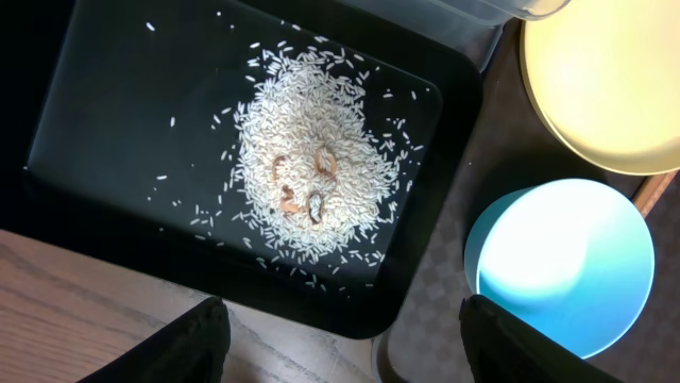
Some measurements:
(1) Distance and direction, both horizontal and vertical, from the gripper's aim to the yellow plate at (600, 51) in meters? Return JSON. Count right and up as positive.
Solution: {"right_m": 0.19, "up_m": 0.05}
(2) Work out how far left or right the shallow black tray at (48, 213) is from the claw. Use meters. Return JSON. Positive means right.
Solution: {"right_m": -0.19}
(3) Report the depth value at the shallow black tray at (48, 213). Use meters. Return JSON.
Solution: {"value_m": 0.22}
